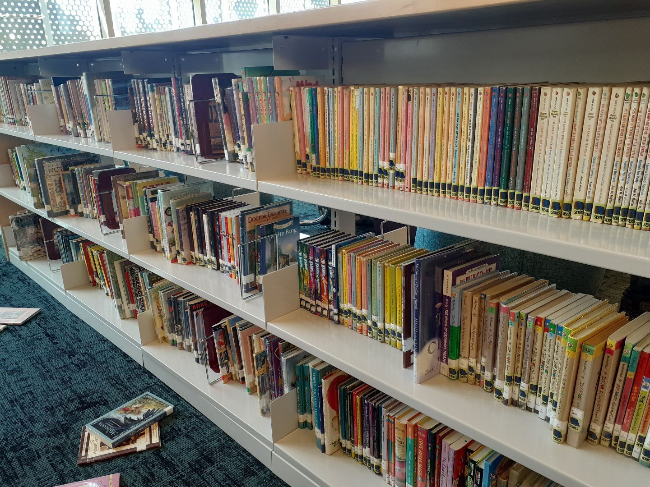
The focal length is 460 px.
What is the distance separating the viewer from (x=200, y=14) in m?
3.93

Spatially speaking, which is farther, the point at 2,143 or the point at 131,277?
the point at 2,143

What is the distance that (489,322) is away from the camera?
1.01m

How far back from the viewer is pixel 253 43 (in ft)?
5.56

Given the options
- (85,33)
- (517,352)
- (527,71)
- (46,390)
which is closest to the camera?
(517,352)

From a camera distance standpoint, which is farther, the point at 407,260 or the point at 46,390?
the point at 46,390

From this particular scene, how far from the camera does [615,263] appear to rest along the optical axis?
28.5 inches

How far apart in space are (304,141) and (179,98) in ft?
2.37

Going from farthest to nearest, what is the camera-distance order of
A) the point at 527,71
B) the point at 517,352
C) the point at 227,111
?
the point at 227,111 > the point at 527,71 > the point at 517,352

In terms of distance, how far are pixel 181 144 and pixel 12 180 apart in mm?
2230

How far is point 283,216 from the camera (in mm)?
1608

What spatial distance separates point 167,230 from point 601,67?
1.58 metres

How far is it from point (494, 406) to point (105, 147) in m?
1.94

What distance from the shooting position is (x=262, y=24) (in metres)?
1.17

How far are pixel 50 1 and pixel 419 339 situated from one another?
13.4 feet

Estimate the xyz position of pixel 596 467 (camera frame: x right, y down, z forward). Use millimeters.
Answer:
(487, 401, 832)

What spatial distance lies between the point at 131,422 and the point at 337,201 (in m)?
1.28

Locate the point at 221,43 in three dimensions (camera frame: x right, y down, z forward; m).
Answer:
(-0.37, -0.72, 1.67)

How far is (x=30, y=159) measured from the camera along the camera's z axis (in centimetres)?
288

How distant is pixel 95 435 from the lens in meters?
1.74

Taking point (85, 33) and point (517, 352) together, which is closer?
point (517, 352)

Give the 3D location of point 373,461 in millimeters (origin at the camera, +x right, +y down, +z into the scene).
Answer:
(140, 635, 1354)

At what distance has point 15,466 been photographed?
163cm
